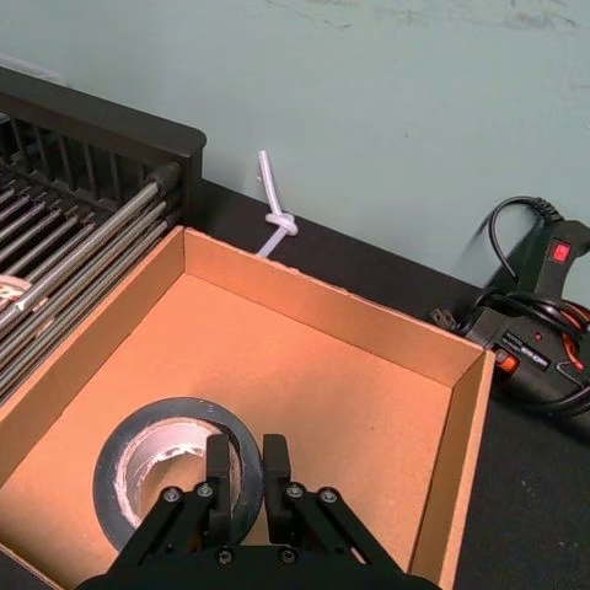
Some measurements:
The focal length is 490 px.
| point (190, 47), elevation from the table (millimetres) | 102 |
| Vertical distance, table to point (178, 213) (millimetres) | 48 |
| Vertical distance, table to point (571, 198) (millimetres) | 78 |
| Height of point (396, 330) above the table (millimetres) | 28 |
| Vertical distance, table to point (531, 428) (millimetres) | 0 |
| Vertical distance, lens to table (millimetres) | 240 |
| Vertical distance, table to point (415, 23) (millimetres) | 150 |
